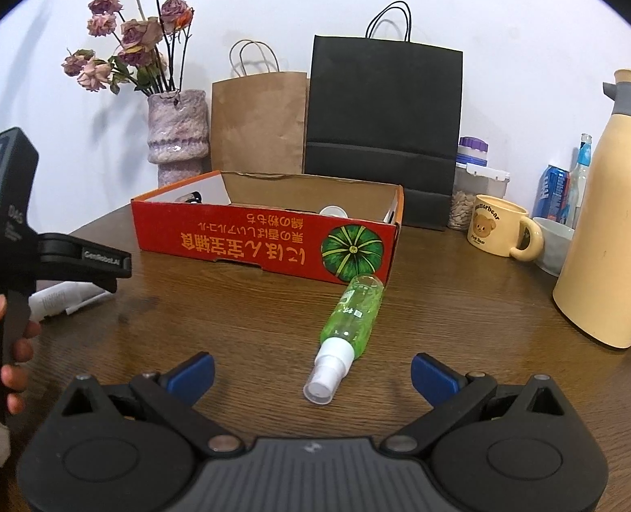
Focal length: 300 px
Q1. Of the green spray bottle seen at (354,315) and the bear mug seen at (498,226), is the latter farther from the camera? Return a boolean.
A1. True

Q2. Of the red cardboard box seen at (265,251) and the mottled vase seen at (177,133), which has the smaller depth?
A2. The red cardboard box is in front.

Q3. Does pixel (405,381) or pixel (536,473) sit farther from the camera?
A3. Pixel (405,381), I'd say.

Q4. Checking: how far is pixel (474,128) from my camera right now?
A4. It's 52.5 centimetres away.

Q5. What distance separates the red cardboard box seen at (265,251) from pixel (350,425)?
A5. Roughly 20.3 centimetres in a straight line.

